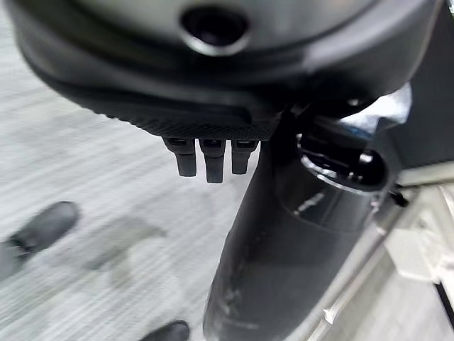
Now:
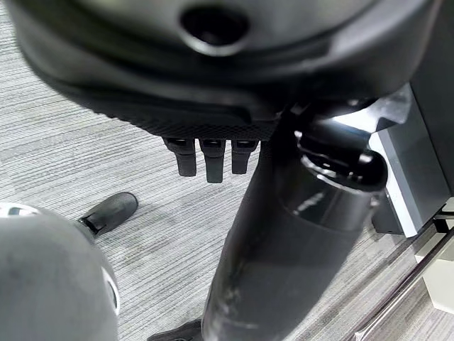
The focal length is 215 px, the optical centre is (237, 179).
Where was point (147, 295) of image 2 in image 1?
[101, 312]
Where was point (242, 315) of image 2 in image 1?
on the gripper
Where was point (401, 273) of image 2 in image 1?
[367, 247]
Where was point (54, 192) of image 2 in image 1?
out of view
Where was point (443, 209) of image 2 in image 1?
[397, 181]
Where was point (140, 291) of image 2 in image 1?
[92, 309]
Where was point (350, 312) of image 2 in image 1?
hidden
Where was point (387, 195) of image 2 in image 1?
hidden
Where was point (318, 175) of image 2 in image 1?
on the gripper
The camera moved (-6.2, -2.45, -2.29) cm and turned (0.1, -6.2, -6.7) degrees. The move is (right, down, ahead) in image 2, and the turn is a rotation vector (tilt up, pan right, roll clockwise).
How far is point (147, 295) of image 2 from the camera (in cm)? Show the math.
In image 1: (101, 312)
Lens distortion: small
Without the rotation = (101, 312) rotated by (-0.1, 6.2, 6.7) degrees = (118, 290)
Disparity in x = 118 − 147 = -29 px
Pixels from centre = 118 − 237 = -119 px
Depth = (focal length × move right − pixels from centre × move ahead) ÷ disparity = (215 × (-6.2) − (-119) × (-2.29)) ÷ (-29) = (-1333 − 272.51) ÷ (-29) = -1605.51 ÷ (-29) = 55.4 cm
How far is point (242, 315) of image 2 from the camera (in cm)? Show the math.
In image 1: it moves with the camera, so can't triangulate
Estimated depth ≈ 8.1 cm
